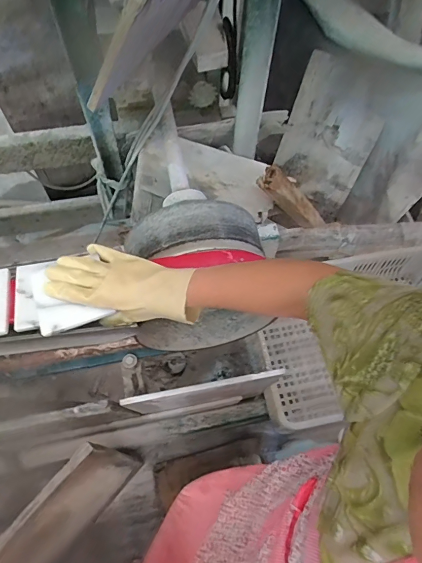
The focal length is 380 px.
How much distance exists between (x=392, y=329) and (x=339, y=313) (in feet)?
0.209

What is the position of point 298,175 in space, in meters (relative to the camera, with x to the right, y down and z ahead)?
(0.344, -0.415, 1.492)

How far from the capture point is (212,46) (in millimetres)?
793

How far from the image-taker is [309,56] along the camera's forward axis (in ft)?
3.998

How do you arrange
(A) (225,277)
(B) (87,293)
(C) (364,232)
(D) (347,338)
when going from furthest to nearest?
(C) (364,232), (B) (87,293), (A) (225,277), (D) (347,338)

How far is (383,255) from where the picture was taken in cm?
118.4

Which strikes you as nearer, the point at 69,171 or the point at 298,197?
the point at 298,197

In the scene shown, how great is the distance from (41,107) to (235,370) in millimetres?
1068

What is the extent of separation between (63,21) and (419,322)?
0.784 m

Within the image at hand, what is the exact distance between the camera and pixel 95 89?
71.6 cm

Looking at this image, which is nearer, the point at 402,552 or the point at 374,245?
the point at 402,552

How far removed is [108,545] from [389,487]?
3.405 ft

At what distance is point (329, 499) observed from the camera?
307mm

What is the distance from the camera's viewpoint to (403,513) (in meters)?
0.242

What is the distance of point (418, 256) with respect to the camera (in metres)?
1.195

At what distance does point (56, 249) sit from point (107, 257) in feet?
3.289

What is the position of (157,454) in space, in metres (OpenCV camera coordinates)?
(-0.163, 0.523, 1.157)

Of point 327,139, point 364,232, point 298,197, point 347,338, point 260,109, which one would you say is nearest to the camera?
point 347,338

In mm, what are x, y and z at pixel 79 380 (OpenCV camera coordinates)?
(-417, 315, 1213)

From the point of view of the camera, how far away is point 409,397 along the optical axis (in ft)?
0.805

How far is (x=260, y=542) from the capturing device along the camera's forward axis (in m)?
0.515

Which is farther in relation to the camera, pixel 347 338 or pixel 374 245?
pixel 374 245

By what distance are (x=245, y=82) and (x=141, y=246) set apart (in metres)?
0.472
